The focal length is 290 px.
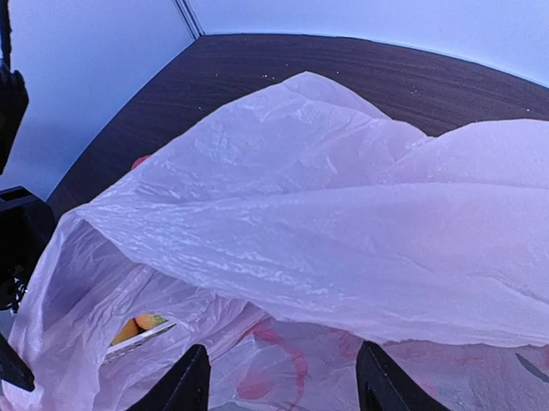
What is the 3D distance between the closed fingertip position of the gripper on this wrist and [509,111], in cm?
47.8

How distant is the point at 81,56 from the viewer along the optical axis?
1.757ft

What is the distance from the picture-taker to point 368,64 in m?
0.47

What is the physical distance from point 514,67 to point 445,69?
6.23 inches

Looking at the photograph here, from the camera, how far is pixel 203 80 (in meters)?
0.58

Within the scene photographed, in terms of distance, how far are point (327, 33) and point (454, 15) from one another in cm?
28.2

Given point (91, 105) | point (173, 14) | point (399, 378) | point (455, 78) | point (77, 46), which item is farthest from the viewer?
point (173, 14)

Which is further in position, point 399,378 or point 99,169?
point 99,169

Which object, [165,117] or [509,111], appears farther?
[165,117]

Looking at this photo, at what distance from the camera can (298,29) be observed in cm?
60.5

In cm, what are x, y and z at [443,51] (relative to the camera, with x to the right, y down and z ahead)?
(32.6, -30.2, 45.9)

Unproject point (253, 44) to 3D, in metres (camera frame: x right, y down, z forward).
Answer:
(-0.060, -0.381, 0.621)

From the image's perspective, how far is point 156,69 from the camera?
0.74 m

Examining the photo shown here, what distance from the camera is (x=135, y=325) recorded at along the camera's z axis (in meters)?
0.27

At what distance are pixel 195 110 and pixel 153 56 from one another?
1.227 ft

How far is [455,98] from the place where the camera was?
37.9cm

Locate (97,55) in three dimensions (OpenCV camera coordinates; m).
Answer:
(-0.459, -0.376, 0.570)

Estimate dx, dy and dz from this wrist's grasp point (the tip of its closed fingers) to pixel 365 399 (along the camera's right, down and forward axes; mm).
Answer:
(27, 10, -14)

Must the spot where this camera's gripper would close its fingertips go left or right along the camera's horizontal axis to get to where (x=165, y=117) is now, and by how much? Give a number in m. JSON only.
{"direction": "left", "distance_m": 0.230}

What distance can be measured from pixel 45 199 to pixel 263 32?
2.295 feet

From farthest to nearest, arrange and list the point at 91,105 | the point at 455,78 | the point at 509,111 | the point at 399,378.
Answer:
the point at 91,105 → the point at 455,78 → the point at 509,111 → the point at 399,378

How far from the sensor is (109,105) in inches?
25.95

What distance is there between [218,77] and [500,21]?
57.1cm

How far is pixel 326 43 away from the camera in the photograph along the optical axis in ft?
1.78

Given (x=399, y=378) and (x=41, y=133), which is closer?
(x=399, y=378)

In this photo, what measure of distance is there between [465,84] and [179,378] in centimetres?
52.9

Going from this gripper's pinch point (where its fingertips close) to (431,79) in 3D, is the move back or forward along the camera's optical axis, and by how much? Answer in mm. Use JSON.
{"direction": "forward", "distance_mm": 320}
